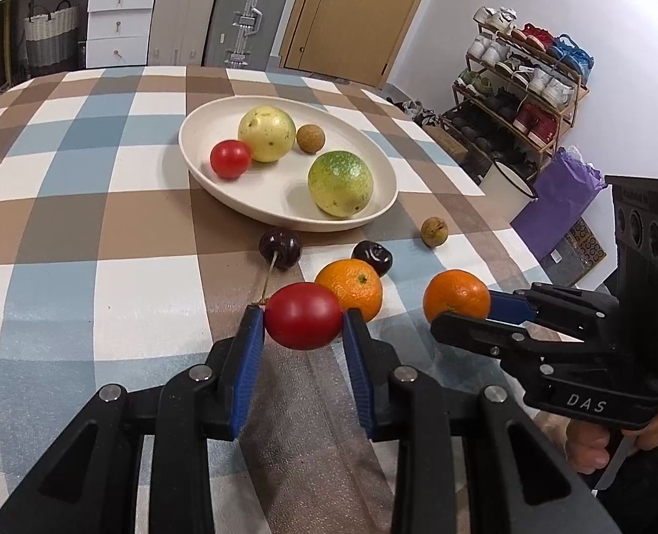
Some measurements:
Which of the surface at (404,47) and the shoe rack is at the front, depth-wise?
the shoe rack
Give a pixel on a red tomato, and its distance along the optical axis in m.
(304,315), 0.116 m
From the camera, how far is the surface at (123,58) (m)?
~0.980 m
